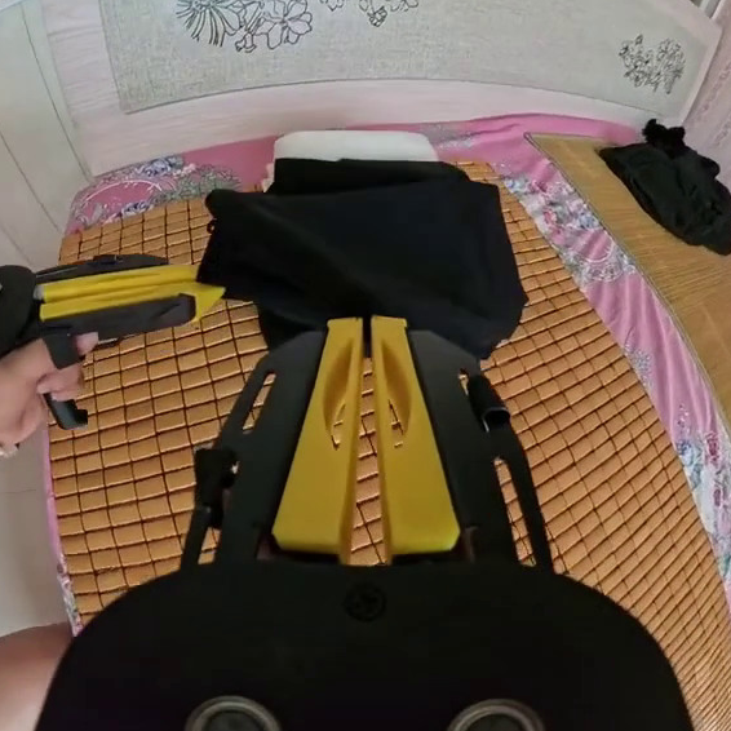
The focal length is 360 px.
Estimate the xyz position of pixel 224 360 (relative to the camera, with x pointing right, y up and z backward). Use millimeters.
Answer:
(-174, 3, -428)

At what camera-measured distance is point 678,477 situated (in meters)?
0.434

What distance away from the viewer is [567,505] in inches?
15.89

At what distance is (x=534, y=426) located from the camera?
0.442 metres

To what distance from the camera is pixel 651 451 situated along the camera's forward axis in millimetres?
447

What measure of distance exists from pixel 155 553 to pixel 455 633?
408mm

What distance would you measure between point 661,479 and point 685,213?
2.558 feet

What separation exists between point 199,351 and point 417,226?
0.304 m

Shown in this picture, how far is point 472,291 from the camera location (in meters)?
0.400

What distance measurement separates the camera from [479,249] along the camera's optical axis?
406 millimetres

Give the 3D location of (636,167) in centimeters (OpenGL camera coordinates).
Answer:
(76.9, 53.2, -74.6)

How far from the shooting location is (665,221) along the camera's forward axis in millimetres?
689

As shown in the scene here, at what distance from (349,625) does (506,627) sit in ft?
0.076

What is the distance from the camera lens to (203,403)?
15.92 inches

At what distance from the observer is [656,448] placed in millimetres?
450

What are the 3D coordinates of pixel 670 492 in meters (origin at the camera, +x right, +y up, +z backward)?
(0.462, -0.211, -0.423)

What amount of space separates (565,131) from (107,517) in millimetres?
1256

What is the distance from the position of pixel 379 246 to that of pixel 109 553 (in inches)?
17.91
